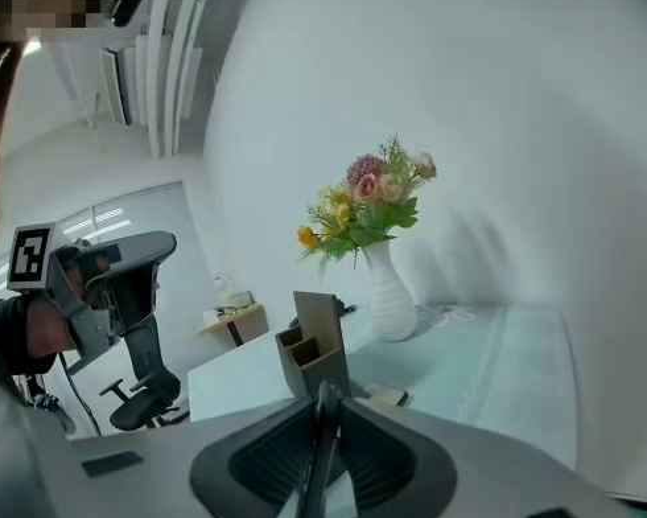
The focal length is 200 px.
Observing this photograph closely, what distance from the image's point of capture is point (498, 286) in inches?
14.01

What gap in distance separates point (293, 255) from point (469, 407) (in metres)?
0.954

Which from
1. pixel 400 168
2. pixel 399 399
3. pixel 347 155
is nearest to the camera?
pixel 399 399

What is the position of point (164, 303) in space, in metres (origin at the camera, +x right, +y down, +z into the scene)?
(-1.649, 0.395, 1.717)

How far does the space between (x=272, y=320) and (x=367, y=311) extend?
1.266 m

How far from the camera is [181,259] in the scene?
1904 millimetres

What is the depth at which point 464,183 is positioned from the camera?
0.378 metres

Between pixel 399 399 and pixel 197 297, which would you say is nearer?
pixel 399 399

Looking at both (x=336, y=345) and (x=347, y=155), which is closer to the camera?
(x=336, y=345)

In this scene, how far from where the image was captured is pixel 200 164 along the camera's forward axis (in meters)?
2.139

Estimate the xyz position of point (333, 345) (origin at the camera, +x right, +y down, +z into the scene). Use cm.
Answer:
(1.2, 10.3, 22.3)

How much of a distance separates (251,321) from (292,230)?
57.82 inches

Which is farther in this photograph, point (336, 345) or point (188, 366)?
point (188, 366)

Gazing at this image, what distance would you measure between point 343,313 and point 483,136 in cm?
60.8

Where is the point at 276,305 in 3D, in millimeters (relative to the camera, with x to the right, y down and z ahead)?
(-362, 353, 1473)

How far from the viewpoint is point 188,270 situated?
6.306ft

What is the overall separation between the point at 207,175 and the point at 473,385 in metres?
2.704

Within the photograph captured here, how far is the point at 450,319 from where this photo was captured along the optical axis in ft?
1.228

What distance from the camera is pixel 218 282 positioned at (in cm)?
167.6

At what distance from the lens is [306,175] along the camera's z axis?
788mm

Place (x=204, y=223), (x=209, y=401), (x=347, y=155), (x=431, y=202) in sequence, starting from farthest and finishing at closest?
(x=204, y=223) → (x=347, y=155) → (x=431, y=202) → (x=209, y=401)

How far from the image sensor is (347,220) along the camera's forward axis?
352mm

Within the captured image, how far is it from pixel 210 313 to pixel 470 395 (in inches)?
72.15
